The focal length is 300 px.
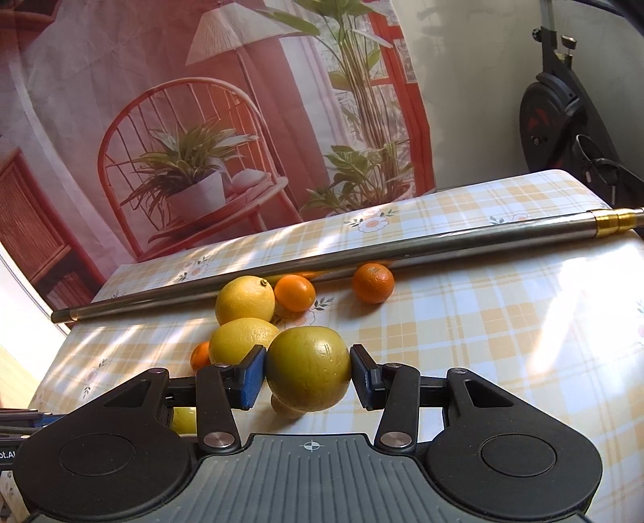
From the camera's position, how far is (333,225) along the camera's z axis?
1.316 feet

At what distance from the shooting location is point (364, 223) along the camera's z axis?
37.8 cm

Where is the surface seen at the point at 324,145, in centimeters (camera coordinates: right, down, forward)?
(4.2, -35.0, 72.2)

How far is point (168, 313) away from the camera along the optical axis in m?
0.375

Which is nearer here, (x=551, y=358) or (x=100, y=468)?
(x=100, y=468)

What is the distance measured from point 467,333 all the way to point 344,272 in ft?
0.430

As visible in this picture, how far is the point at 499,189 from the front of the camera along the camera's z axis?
33.7cm

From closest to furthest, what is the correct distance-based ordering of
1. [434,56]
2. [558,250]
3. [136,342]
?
[558,250], [136,342], [434,56]

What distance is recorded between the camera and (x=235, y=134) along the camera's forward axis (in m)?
0.616

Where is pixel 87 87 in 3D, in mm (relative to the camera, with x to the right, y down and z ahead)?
(-470, -414, 407)

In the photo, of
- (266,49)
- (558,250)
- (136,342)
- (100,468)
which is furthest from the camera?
(266,49)

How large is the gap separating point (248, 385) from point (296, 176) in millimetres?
708

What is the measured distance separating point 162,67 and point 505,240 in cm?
68.5

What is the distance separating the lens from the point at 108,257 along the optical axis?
61.7 cm

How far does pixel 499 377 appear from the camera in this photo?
6.76 inches

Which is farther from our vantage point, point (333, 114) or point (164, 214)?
point (333, 114)

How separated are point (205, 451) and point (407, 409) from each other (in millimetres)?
50

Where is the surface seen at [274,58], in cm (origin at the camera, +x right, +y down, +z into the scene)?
(-7.8, -51.5, 55.2)

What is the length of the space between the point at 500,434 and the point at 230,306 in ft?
0.781

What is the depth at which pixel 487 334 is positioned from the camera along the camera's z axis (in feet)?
0.655

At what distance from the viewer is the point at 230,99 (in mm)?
566

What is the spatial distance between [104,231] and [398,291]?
2.174ft

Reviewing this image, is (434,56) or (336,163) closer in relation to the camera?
(336,163)
